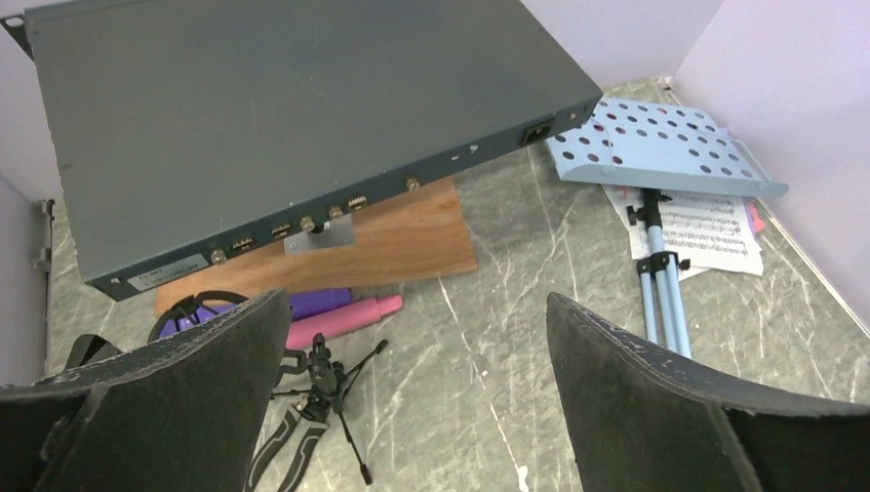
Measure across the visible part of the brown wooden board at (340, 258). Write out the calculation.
Physical size ≈ 44.2 cm
Endpoints: (156, 311), (464, 223)
Size in pixels = √((464 - 156)² + (311 - 223)²) = 320 px
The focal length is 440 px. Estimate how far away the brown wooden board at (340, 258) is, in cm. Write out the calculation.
Distance = focal length · physical size / size in pixels = 440 · 44.2 / 320 = 60.8 cm
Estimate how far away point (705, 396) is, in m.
0.066
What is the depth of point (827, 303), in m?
0.697
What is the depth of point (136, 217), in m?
0.305
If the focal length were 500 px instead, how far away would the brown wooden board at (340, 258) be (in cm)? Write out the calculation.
Distance = focal length · physical size / size in pixels = 500 · 44.2 / 320 = 69.1 cm
